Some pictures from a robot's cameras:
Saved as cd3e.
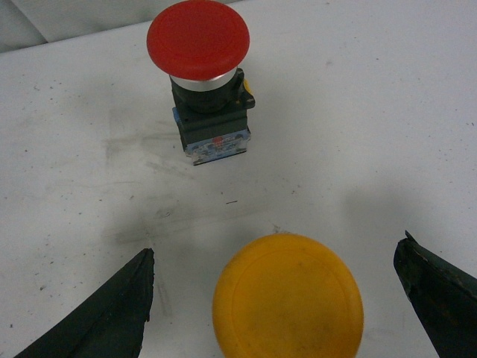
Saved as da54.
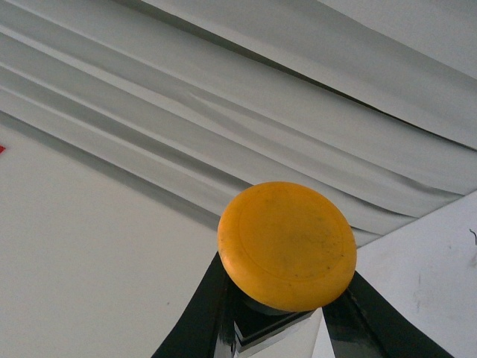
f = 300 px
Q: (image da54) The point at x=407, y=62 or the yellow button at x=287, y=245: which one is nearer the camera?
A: The yellow button at x=287, y=245
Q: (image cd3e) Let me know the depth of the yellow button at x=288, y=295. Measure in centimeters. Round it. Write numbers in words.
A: Seven centimetres
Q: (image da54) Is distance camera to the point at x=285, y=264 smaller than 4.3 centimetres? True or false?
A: False
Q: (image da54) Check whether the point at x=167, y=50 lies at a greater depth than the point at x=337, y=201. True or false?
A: False
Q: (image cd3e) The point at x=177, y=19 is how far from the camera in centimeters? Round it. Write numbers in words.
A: Eleven centimetres
